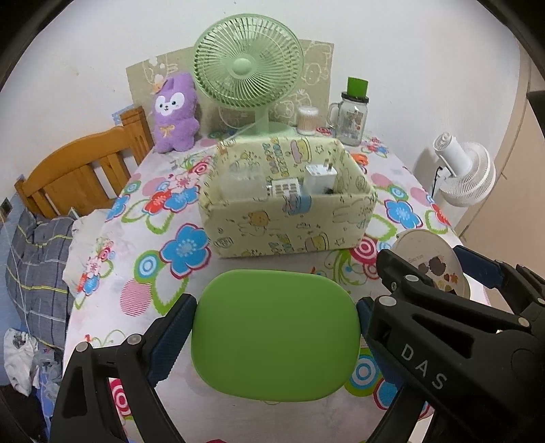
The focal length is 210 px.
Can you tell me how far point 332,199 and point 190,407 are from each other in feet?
0.889

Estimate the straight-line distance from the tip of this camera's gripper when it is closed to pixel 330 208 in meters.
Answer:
0.121

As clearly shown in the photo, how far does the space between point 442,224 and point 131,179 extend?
0.716 m

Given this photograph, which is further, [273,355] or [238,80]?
[238,80]

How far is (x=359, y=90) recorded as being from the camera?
0.381 metres

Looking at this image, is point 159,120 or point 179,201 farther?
point 159,120

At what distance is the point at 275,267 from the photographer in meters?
0.269

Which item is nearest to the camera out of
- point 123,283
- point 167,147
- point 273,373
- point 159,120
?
point 273,373

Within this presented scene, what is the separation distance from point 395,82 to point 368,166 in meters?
0.386

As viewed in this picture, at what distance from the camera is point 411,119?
0.557 meters

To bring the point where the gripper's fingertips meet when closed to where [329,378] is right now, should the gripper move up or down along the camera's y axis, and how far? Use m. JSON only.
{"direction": "down", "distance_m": 0.038}

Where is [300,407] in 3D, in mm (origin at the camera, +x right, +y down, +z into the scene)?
(26, 172, 161)

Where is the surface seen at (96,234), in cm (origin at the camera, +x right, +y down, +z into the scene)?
(-44.0, -1.0, 37.8)

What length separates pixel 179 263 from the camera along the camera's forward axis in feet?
0.893

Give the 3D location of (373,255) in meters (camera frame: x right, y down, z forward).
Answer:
(0.142, 0.024, 0.279)

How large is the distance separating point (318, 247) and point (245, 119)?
0.483 meters

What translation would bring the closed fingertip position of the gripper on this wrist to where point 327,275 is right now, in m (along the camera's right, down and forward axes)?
(0.067, 0.013, 0.130)

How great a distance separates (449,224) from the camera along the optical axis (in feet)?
1.056

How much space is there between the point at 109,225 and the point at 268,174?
330mm

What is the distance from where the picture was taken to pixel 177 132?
449 mm

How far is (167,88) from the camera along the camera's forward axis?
0.396 metres

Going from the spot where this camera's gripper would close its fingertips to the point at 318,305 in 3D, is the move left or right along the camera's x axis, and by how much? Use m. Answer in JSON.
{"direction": "right", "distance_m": 0.024}

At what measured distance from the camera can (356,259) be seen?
10.84 inches

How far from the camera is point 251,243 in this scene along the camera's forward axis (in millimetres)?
252

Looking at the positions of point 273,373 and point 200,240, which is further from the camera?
point 200,240

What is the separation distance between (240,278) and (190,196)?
0.304 metres

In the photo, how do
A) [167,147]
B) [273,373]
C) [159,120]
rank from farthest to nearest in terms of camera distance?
[167,147], [159,120], [273,373]
